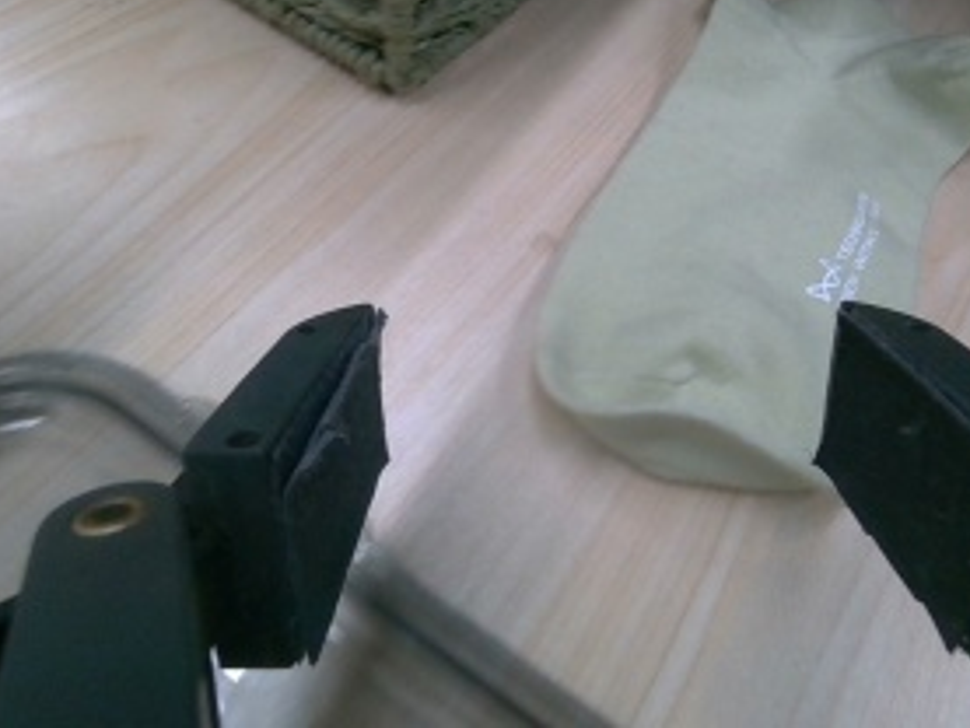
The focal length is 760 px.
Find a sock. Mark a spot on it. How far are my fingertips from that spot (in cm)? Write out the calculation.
Where the fingertips would meet: pixel (602, 351), depth: about 11.2 cm
Sock: pixel (751, 225), depth: about 18.6 cm
Forward = object depth - fingertip depth = 18.6 - 11.2 = 7.4 cm
Right of the fingertips: about 4.3 cm
Down from the fingertips: about -2.6 cm
Distance = sqrt(forward^2 + right^2 + down^2) = sqrt(7.4^2 + 4.3^2 + (-2.6)^2) = 8.9 cm
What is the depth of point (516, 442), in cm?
14.6
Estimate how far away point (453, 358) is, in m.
0.153
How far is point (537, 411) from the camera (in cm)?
15.0
